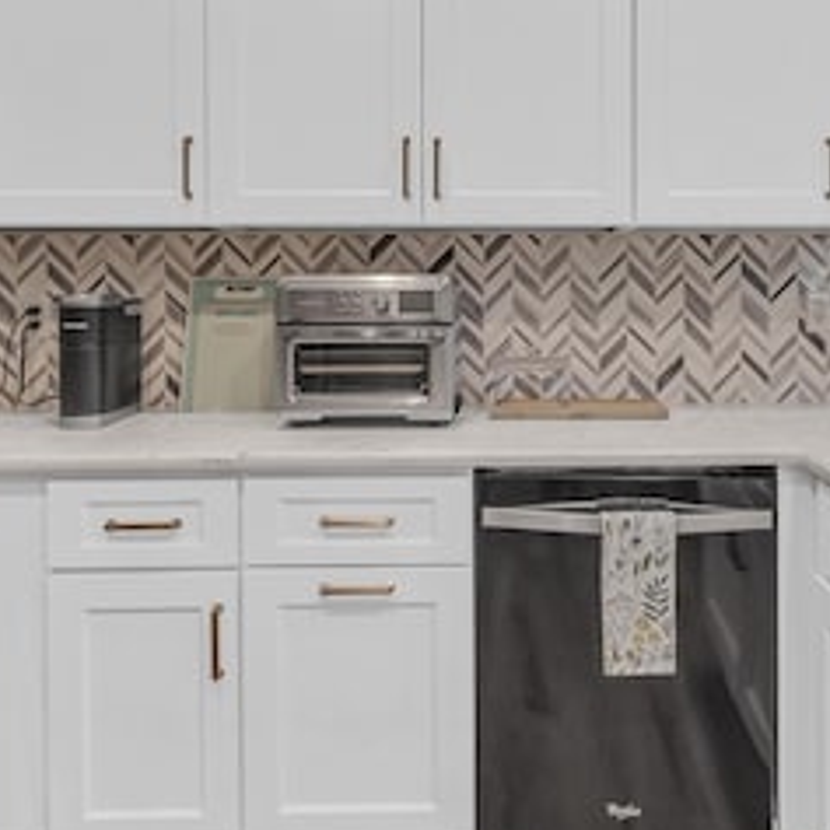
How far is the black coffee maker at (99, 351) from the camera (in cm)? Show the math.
Edges: (99, 292), (101, 424)
Physical span ≈ 27.4 cm
Span in the image = √((101 - 99)² + (424 - 292)²) = 132 px
Focal length ≈ 1080 px
Depth = focal length × physical span / span in the image = 1080 × 27.4 / 132 = 224.2 cm
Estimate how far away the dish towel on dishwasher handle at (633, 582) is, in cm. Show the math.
Edges: (639, 508), (638, 677)
Physical span ≈ 31.3 cm
Span in the image = √((639 - 638)² + (677 - 508)²) = 169 px
Depth = focal length × physical span / span in the image = 1080 × 31.3 / 169 = 200.0 cm
